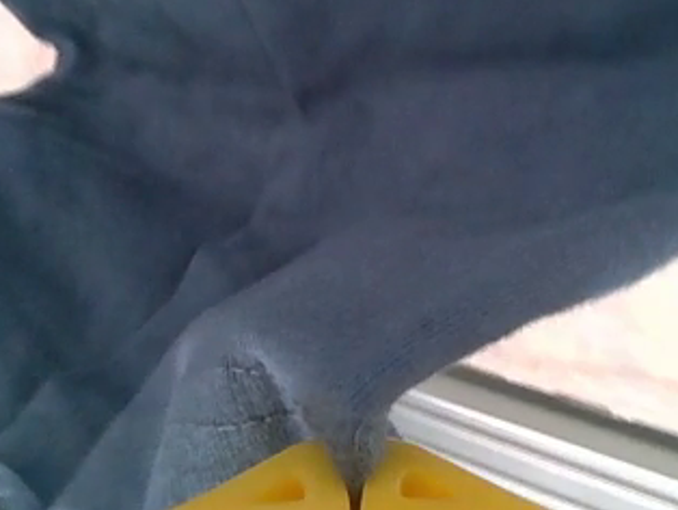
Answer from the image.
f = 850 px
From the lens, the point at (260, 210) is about 21 cm away.
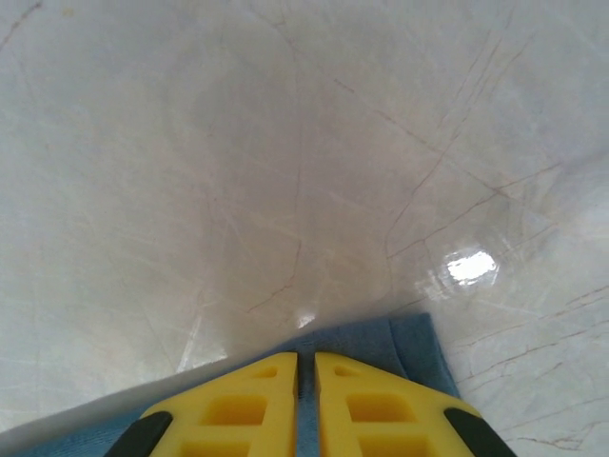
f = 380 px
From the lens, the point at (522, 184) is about 8 cm away.
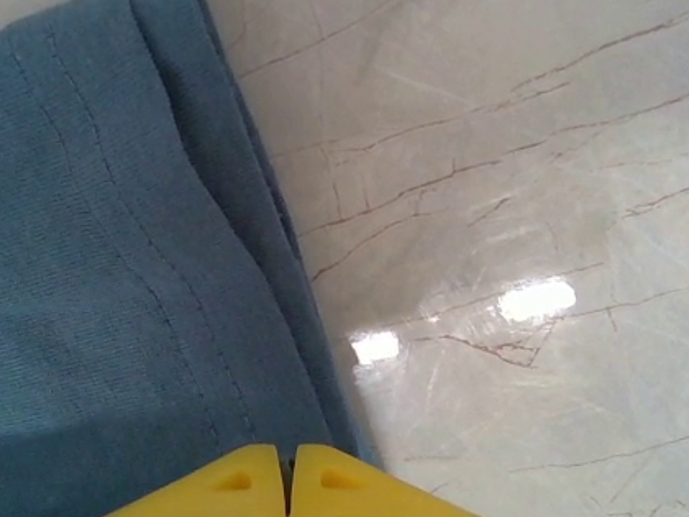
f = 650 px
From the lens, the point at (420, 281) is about 11 cm away.
